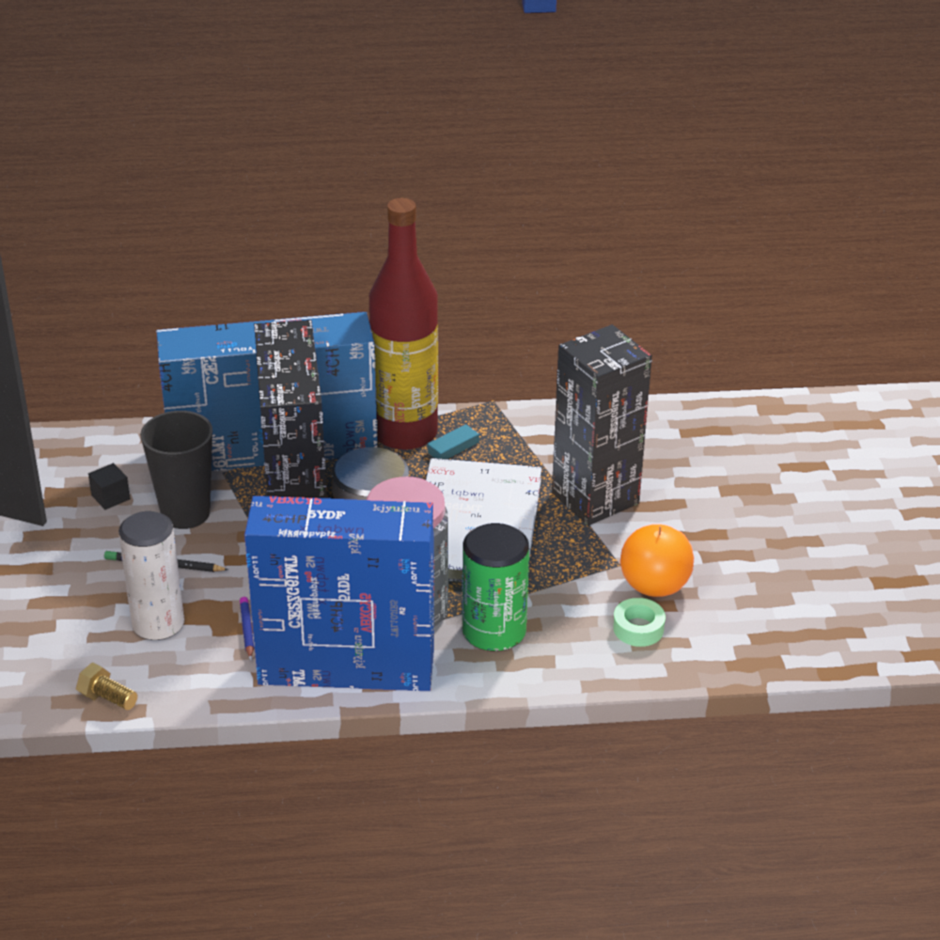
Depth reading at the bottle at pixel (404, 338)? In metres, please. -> 2.05 meters.
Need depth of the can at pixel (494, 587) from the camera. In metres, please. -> 1.83 meters.
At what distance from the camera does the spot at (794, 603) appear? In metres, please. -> 1.95 meters.
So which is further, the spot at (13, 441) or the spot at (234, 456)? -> The spot at (234, 456).
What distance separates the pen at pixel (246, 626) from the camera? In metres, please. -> 1.90 meters.
